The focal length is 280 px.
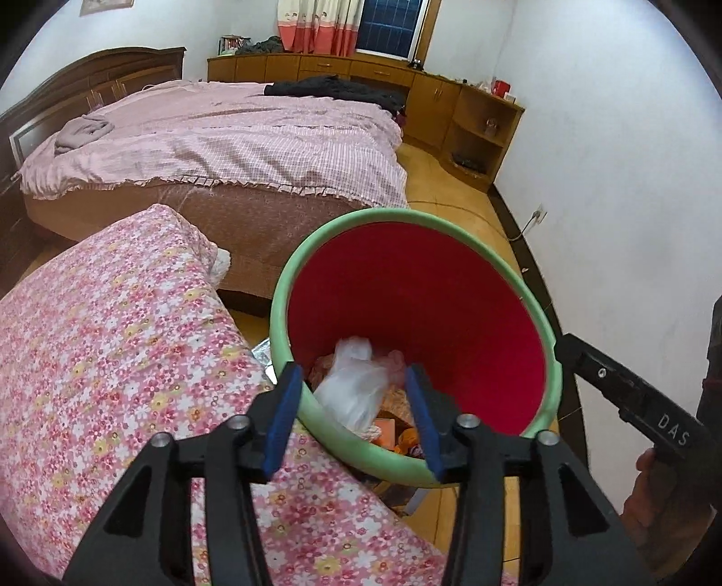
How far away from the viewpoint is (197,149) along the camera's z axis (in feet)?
1.772

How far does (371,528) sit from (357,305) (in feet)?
0.808

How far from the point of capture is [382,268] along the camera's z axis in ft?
0.981

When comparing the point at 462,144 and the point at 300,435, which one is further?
the point at 462,144

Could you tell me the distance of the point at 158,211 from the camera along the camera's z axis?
26.1 cm

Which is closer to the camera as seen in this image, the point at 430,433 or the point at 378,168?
the point at 430,433

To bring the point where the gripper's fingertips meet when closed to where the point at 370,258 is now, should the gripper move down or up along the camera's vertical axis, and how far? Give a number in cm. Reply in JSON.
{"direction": "up", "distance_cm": 7.6}

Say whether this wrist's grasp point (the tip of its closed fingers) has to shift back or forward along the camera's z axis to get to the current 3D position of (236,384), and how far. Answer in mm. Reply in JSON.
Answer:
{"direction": "forward", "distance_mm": 23}

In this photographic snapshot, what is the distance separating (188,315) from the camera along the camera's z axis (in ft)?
0.578

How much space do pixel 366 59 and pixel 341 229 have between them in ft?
9.325

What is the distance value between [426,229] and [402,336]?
0.563 ft

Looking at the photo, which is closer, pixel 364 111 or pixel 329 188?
pixel 329 188

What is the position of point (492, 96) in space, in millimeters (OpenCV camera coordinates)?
(1040, -1557, 1523)

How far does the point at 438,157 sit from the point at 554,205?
1.453 m

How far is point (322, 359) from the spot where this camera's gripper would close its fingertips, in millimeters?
231

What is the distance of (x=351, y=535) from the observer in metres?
0.108

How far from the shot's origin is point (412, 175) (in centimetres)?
188.1

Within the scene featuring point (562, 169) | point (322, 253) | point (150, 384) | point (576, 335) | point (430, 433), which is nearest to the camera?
point (430, 433)

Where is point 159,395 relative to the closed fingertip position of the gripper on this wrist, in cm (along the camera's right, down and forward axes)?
(-12.7, 2.8, 0.5)

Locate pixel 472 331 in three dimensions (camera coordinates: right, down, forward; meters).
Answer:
(0.137, 0.041, 0.313)

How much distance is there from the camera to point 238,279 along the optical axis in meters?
0.666

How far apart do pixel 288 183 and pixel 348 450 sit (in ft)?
1.725

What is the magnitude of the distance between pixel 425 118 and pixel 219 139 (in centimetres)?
231.2

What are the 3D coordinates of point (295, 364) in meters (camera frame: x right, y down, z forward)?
(-0.027, 0.028, 0.113)

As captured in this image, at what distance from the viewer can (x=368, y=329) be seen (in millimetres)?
373

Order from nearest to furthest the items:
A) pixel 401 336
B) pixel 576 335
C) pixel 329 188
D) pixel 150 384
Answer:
pixel 150 384
pixel 401 336
pixel 329 188
pixel 576 335

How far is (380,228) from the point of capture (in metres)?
0.266
